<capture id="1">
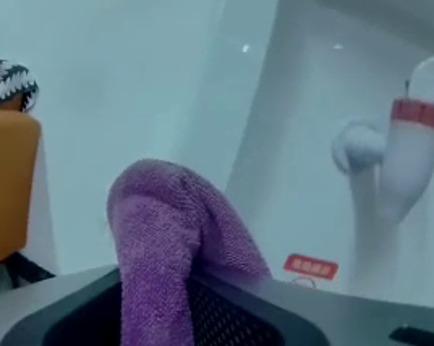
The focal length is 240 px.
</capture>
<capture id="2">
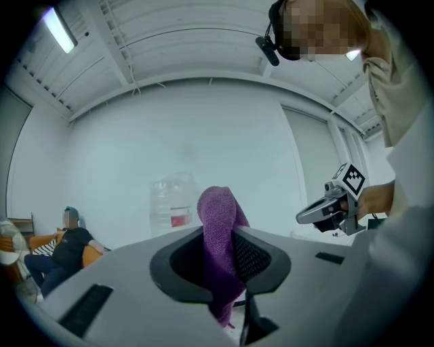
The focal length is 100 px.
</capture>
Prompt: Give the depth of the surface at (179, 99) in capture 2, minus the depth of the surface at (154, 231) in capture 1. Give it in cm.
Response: 96.4

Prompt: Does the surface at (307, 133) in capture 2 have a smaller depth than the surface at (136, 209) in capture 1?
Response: no

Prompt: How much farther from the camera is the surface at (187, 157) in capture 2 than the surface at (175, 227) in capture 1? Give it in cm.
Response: 80.4

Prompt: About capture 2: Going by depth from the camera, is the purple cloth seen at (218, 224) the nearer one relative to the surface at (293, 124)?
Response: yes

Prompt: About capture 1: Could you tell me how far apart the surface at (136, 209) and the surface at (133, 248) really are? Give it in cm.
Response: 1.6

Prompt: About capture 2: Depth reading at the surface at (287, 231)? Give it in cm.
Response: 80.3

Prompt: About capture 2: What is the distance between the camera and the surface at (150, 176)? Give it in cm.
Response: 84.3

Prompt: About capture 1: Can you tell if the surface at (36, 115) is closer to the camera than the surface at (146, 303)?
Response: no

